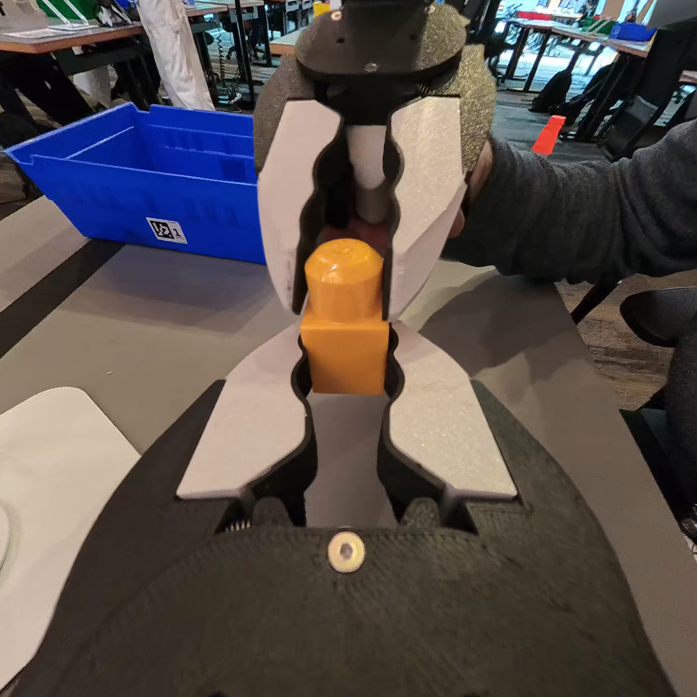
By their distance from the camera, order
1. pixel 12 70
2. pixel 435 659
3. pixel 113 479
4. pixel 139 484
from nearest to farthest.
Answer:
pixel 435 659 < pixel 139 484 < pixel 113 479 < pixel 12 70

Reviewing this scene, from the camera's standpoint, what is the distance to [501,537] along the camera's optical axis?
0.179 feet

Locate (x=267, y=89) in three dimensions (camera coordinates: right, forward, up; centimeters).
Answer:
(-3.5, 12.7, 11.2)

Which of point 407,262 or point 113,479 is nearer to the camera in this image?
point 407,262

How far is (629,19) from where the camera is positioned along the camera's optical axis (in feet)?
9.300

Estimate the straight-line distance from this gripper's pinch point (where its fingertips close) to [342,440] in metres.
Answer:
0.129

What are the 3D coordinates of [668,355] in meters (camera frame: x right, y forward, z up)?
(1.455, 1.331, -0.031)

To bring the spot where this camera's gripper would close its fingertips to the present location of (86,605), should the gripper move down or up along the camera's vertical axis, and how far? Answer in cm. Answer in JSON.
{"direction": "down", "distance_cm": 5.1}

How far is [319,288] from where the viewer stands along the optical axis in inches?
3.74

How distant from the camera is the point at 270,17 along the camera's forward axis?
192.82 inches

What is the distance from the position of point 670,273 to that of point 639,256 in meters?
0.043

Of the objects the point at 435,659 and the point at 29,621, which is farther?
the point at 29,621

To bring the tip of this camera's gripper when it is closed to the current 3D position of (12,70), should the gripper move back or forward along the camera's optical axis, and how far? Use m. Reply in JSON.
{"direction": "forward", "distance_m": 1.422}

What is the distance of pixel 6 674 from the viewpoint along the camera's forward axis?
148mm

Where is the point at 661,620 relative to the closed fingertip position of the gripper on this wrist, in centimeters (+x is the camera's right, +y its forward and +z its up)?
(19.3, 3.7, -17.8)

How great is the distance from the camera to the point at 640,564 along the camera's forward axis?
0.197m

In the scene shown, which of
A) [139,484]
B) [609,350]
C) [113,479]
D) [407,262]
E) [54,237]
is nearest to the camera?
[139,484]

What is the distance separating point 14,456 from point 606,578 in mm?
333

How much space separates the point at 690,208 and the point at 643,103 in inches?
99.35

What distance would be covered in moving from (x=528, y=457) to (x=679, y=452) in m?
0.336

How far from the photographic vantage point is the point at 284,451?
70 mm

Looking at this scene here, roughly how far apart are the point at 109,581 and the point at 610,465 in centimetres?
32.1

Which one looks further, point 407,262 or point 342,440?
point 342,440

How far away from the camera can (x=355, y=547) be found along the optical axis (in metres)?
0.051

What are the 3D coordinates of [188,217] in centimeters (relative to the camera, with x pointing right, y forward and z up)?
(-18.1, 33.1, 14.8)

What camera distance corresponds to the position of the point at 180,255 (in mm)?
377

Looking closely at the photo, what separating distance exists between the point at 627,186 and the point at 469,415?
0.365m
